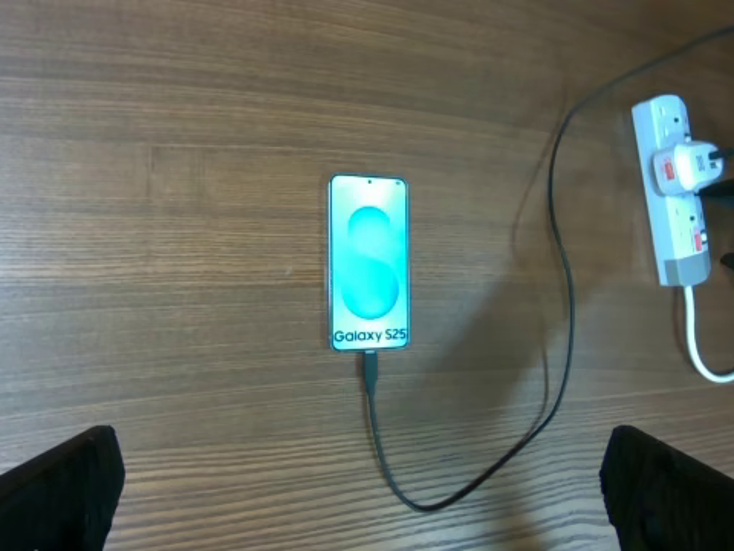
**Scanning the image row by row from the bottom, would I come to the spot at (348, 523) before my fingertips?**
yes

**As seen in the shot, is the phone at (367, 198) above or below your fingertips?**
above

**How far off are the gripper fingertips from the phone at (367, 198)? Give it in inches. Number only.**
13

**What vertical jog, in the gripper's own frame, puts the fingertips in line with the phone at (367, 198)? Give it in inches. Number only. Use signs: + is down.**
2

